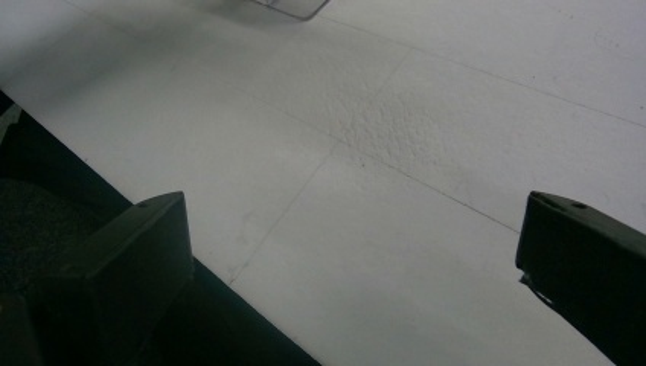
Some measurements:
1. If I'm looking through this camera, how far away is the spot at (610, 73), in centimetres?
20.4 centimetres
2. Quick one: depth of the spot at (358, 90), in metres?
0.230 metres
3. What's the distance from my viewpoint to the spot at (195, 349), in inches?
6.8 inches
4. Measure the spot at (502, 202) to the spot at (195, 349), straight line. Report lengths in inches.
7.2 inches
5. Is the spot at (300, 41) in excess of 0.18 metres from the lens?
yes
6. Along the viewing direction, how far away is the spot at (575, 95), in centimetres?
20.1 centimetres
